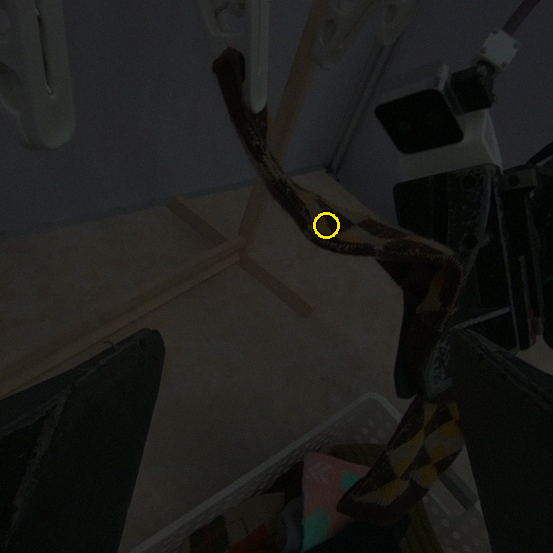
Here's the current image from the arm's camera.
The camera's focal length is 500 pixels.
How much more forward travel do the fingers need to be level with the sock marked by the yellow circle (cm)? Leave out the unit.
6.0
